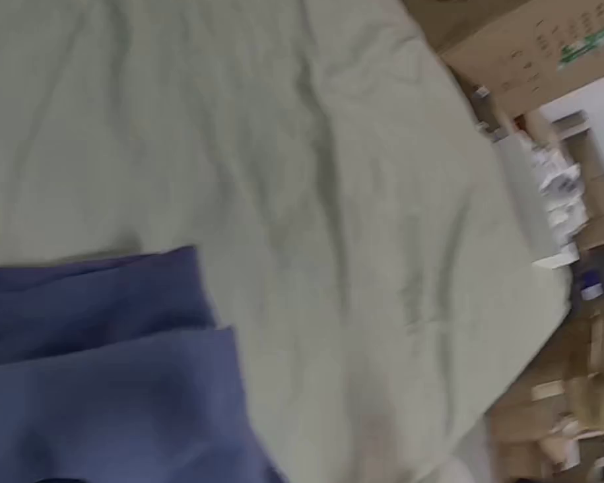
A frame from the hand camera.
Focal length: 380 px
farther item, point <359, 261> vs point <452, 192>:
point <452, 192>
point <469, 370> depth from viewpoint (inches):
14.5
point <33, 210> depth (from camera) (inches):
6.3
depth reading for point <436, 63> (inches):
26.7
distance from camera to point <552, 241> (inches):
25.8
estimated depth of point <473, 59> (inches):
28.5
